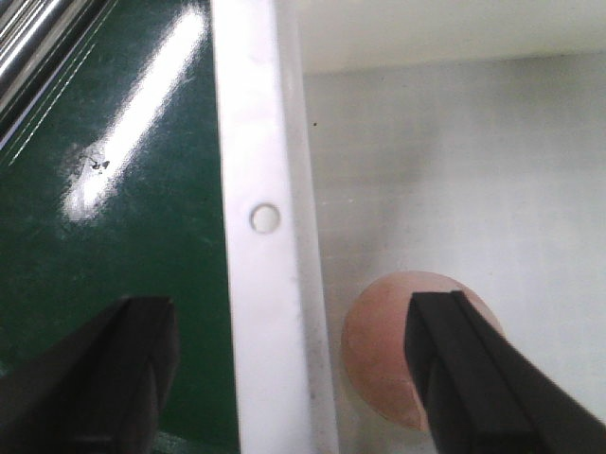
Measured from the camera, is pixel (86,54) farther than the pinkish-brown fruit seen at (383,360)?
Yes
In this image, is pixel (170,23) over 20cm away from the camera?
Yes
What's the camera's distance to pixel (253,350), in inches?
4.2in
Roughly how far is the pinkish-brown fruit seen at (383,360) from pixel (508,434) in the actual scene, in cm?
17.8cm
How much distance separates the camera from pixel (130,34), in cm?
35.5cm
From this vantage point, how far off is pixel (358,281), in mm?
304mm
